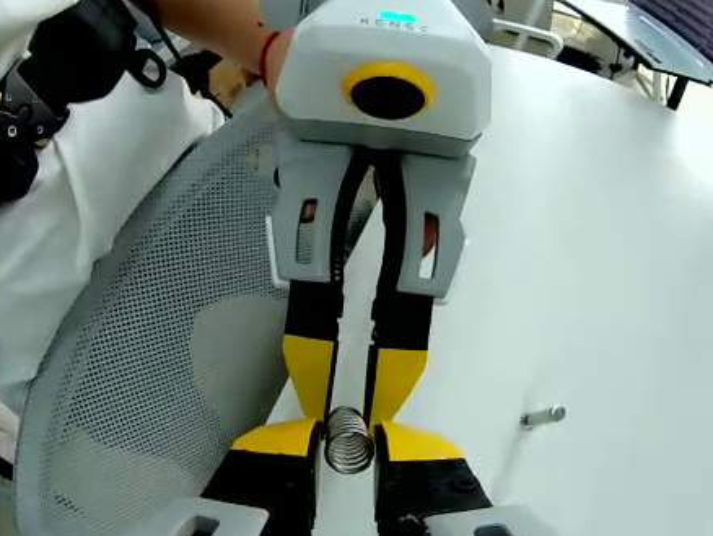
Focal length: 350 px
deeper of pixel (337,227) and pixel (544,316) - Pixel (544,316).
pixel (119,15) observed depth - 0.137 metres.
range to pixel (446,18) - 0.075 metres.
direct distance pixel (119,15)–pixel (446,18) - 0.210 metres.
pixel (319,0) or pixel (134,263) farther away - Pixel (134,263).
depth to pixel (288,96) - 0.102 metres.
